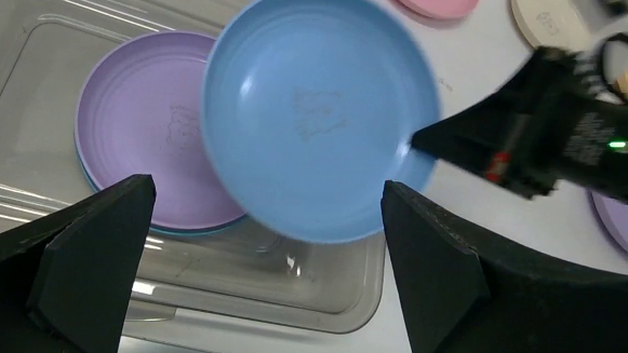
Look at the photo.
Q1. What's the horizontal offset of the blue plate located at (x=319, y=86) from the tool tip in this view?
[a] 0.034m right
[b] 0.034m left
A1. a

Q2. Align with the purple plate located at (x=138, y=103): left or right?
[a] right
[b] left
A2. b

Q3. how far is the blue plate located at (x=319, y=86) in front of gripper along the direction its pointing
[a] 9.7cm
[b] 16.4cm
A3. b

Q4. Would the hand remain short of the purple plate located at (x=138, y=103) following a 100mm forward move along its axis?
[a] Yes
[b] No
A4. a

